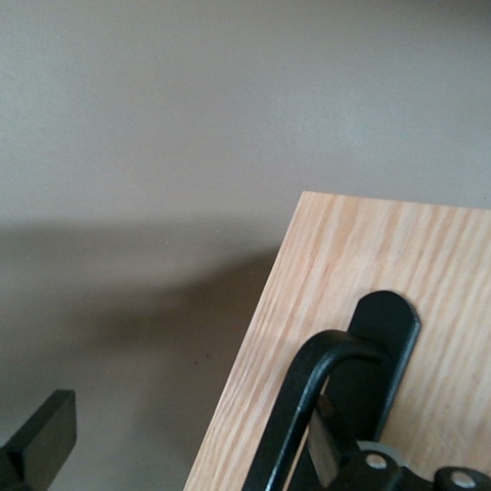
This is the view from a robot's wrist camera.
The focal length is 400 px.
What distance lies between the handle bar @ (x=302, y=403) and the tips of the gripper? -> Something like 48 millimeters.
